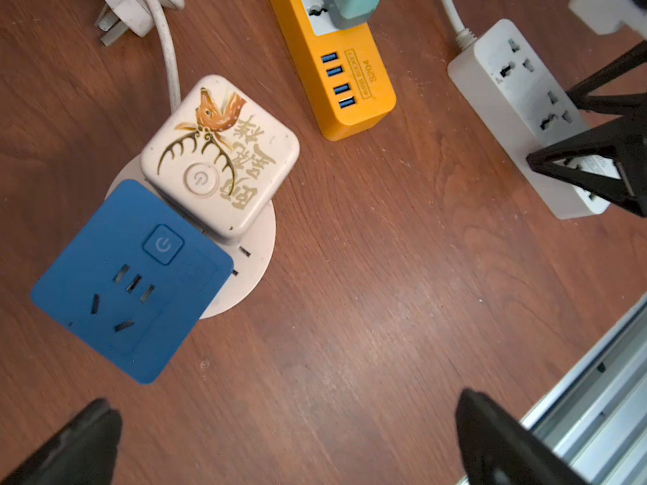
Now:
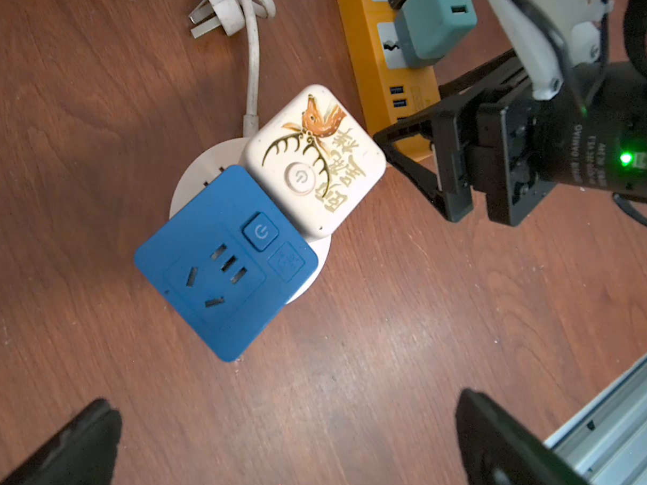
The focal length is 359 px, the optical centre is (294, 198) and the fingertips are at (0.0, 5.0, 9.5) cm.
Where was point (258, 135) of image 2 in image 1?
[151, 143]
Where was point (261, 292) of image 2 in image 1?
[172, 307]
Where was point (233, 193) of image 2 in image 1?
[129, 209]
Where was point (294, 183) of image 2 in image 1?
[193, 186]
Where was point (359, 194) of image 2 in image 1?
[271, 184]
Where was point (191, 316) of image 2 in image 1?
[99, 344]
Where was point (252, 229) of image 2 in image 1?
[153, 243]
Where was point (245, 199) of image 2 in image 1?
[143, 213]
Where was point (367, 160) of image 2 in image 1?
[275, 145]
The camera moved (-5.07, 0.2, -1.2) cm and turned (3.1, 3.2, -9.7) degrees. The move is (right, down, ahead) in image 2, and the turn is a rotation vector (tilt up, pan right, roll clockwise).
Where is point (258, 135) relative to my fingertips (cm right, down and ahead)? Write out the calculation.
Match in image 1: (151, 143)
Lens distortion: small
Without the rotation = (151, 143) rotated by (-3.1, -3.2, 9.7) degrees = (139, 136)
Disparity in x = 139 - 258 = -119 px
Pixels from centre = 139 - 294 = -155 px
Depth = (focal length × move right - pixels from centre × move ahead) / disparity = (359 × (-5.07) - (-155) × (-1.2)) / (-119) = (-1820.13 - 186) / (-119) = -2006.13 / (-119) = 16.9 cm
Right of the camera ≈ -1.7 cm
Down from the camera ≈ -2.8 cm
From the fingertips = (right, down, depth) - fingertips = (-1.7, -2.8, 16.9) - (0.0, 5.0, 9.5) = (-1.7, -7.8, 7.4) cm
Is that point where the fingertips would close? no
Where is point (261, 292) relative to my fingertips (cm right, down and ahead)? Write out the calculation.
Match in image 1: (172, 307)
Lens distortion: small
Without the rotation = (172, 307) rotated by (-3.1, -3.2, 9.7) degrees = (128, 306)
Disparity in x = 128 - 261 = -133 px
Pixels from centre = 128 - 294 = -166 px
Depth = (focal length × move right - pixels from centre × move ahead) / disparity = (359 × (-5.07) - (-166) × (-1.2)) / (-133) = (-1820.13 - 199.2) / (-133) = -2019.33 / (-133) = 15.2 cm
Right of the camera ≈ -1.4 cm
Down from the camera ≈ 3.8 cm
From the fingertips = (right, down, depth) - fingertips = (-1.4, 3.8, 15.2) - (0.0, 5.0, 9.5) = (-1.4, -1.2, 5.7) cm
Is that point where the fingertips would close? no
